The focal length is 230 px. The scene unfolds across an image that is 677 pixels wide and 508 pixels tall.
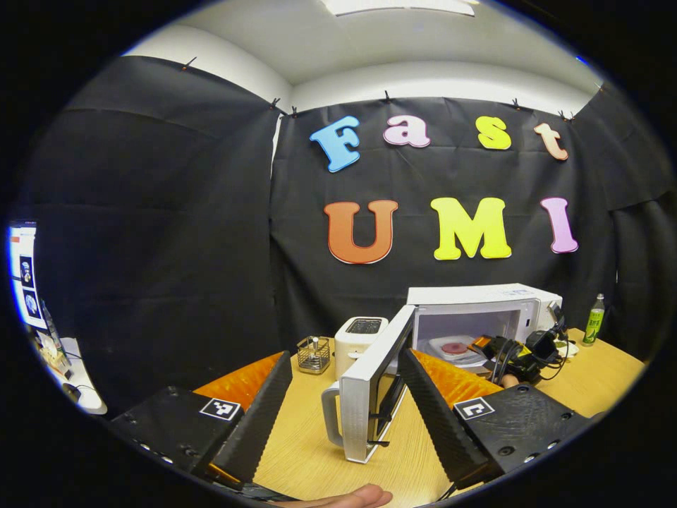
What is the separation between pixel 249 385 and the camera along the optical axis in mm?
93

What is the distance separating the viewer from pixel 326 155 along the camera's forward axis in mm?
984

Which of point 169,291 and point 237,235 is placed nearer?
point 169,291

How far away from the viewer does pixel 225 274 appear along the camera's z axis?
78.6 cm

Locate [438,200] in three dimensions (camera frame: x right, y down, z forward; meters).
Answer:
(0.402, -0.252, 0.829)

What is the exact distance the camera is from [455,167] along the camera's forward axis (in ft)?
2.654

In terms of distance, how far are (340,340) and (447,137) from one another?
1.031 m

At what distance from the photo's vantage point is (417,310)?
1.456 ft

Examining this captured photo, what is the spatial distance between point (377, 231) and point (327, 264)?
25.7cm

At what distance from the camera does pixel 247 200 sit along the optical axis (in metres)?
0.890

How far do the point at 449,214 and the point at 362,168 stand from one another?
440 mm

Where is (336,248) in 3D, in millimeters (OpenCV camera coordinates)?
(-10, -25, 930)

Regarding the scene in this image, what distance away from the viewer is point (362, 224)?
0.908 meters

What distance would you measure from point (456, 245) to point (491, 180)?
0.378 metres

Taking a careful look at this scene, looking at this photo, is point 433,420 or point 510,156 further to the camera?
point 510,156

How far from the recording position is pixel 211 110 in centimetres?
69.3

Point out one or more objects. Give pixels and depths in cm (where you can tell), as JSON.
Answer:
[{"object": "monitor", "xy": [25, 279]}, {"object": "green bottle", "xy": [593, 319]}, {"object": "small wire basket", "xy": [314, 353]}, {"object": "white microwave", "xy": [477, 308], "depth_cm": 40.2}, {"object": "white toaster", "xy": [358, 337], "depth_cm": 46.0}]

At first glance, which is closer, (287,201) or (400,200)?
(400,200)
